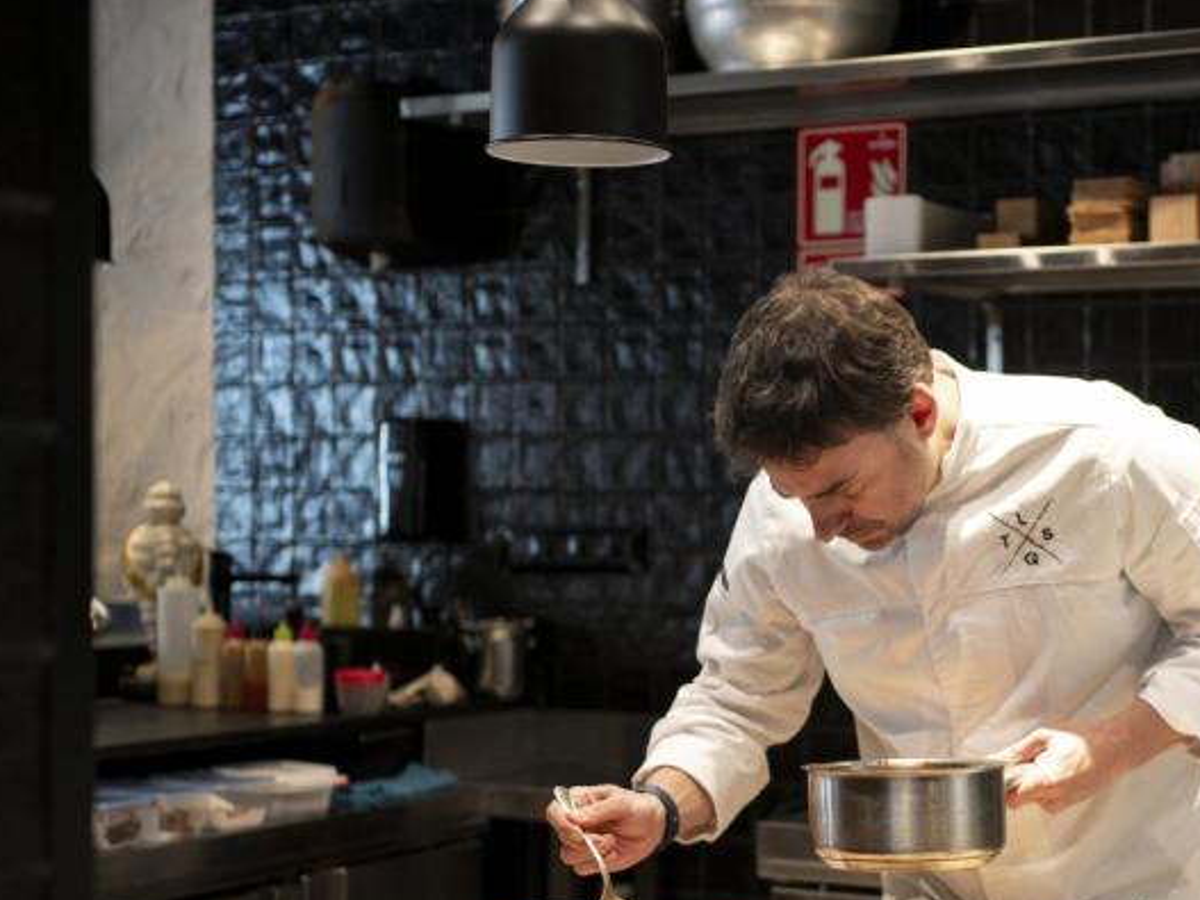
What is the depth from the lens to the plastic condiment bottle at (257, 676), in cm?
473.8
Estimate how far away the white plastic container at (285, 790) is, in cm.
423.8
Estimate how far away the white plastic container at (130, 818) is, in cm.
390.6
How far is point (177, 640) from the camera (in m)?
4.812
